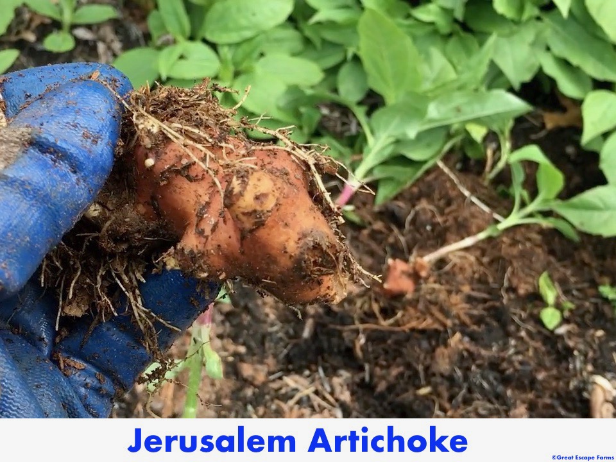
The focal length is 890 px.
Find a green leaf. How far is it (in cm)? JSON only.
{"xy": [474, 108], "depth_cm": 60.1}
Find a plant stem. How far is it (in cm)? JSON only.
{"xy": [487, 232], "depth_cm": 61.8}
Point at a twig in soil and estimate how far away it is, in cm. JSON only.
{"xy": [468, 192], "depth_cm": 64.1}
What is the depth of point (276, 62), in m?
0.606
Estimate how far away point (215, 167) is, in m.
0.431
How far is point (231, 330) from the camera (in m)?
0.584
